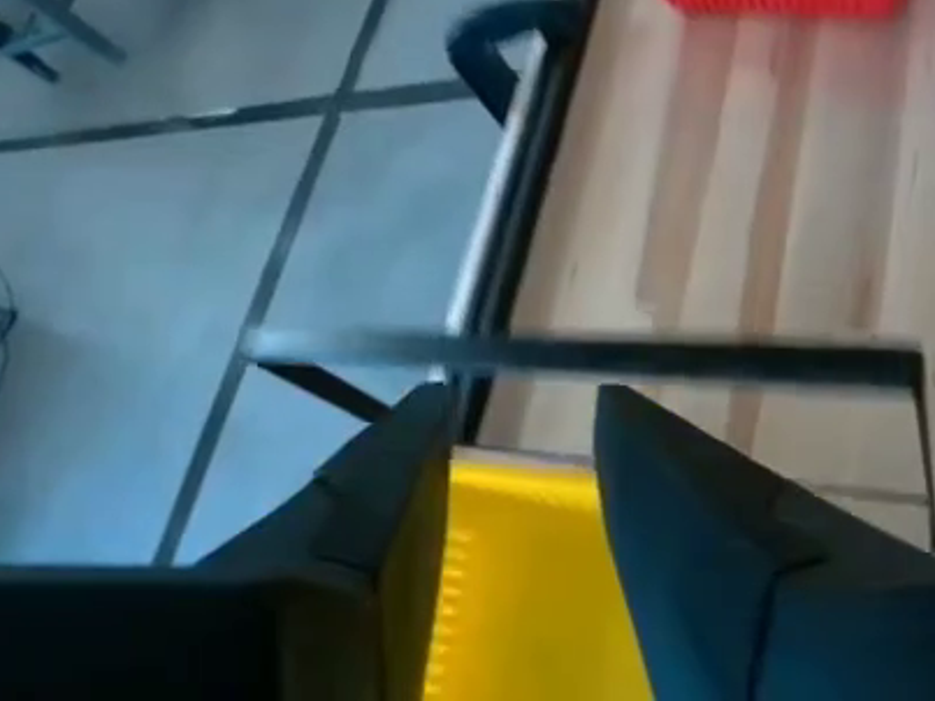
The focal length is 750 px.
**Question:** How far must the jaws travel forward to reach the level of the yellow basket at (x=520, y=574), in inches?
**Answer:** 5.4 in

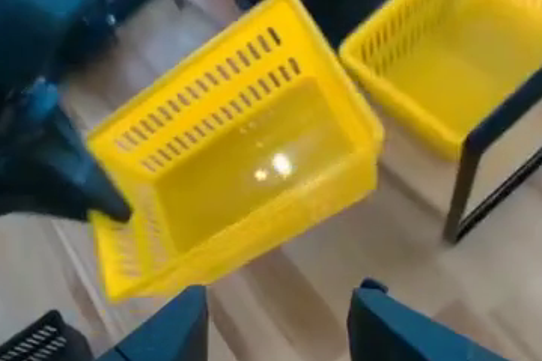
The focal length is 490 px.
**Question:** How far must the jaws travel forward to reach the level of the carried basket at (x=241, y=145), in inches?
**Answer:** 8.6 in

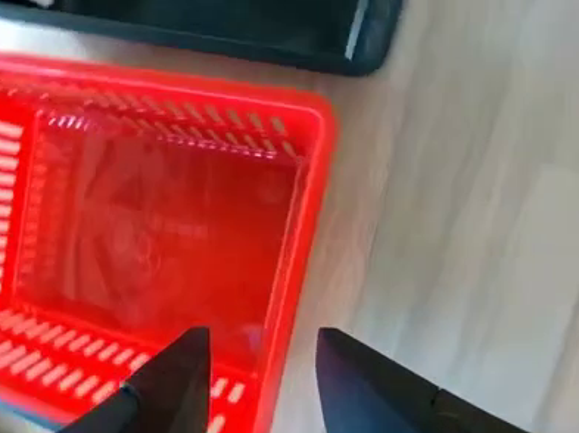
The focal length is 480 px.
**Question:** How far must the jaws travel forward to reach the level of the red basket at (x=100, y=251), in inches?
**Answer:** 4.8 in

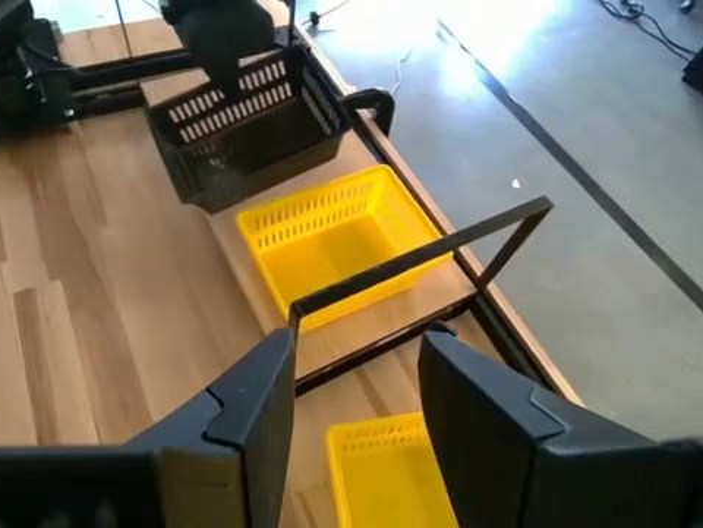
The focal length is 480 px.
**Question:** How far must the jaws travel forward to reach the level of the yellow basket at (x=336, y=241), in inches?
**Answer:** 14.1 in

